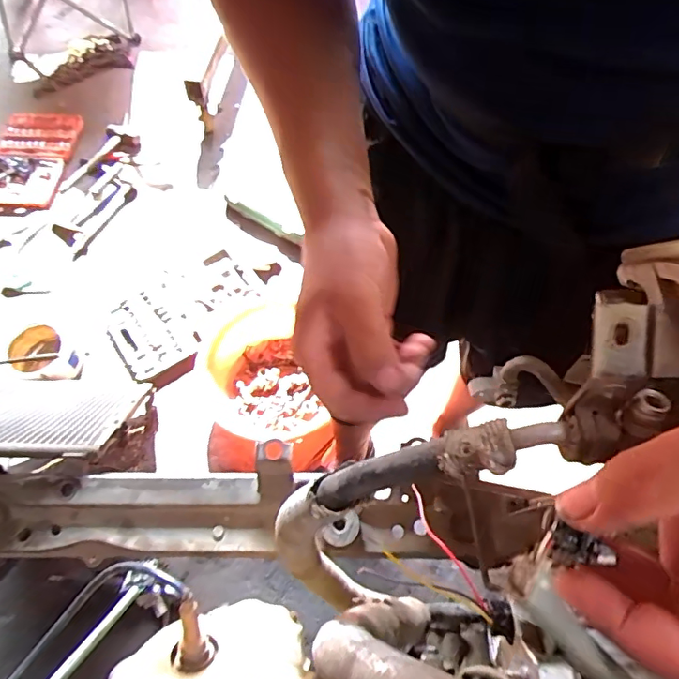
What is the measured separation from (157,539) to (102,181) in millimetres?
1216

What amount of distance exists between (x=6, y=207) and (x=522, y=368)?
1534 millimetres

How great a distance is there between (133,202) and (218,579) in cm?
105.4

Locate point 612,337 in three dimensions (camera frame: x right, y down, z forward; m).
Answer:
(0.125, -0.001, 0.242)

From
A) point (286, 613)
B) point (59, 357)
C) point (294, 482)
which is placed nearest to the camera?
point (286, 613)

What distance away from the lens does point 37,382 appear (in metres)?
1.164

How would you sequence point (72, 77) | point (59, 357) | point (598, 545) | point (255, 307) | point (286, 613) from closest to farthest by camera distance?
point (598, 545) → point (286, 613) → point (59, 357) → point (255, 307) → point (72, 77)

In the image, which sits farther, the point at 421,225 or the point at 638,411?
the point at 421,225

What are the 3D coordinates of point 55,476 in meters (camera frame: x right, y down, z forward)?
(-0.360, 0.174, 0.672)

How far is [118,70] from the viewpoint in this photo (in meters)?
1.806

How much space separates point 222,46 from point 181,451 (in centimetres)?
136.4

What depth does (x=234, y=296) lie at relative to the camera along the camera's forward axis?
1397 millimetres

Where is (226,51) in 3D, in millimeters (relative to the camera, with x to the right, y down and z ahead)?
(-383, -978, 1798)

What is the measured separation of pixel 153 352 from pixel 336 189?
1.068m

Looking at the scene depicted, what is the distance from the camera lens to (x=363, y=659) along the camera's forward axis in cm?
24.8

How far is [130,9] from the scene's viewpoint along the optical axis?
1987 mm

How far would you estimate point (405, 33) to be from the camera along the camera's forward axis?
14.94 inches

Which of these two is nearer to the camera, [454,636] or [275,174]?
[454,636]

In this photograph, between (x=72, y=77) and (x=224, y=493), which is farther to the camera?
(x=72, y=77)

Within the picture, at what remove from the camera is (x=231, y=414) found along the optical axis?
1.241 meters

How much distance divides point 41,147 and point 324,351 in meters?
1.645

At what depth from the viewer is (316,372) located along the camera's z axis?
34.6 cm

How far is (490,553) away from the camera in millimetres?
660
